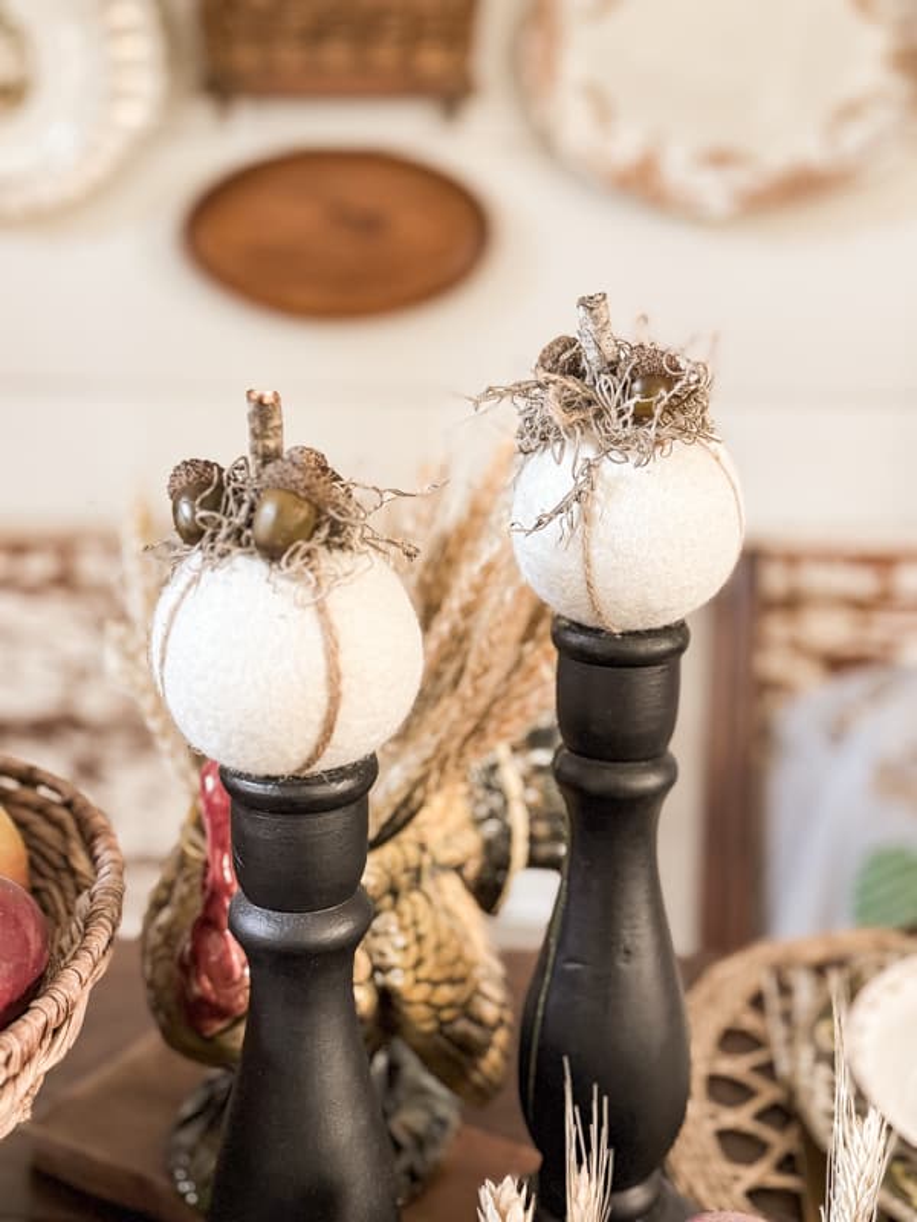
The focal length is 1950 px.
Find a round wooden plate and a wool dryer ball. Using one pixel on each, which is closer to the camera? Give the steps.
Round wooden plate: at (338, 232), depth: about 150.5 cm
Wool dryer ball: at (621, 480), depth: about 55.1 cm
Comparison: 55.1 < 150.5
Closer to the camera: wool dryer ball
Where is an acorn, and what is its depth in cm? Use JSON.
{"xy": [291, 500], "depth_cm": 50.0}
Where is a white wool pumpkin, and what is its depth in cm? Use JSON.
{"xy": [281, 660], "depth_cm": 49.4}
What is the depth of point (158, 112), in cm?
146.0
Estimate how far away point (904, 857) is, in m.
1.252
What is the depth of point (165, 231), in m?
1.525
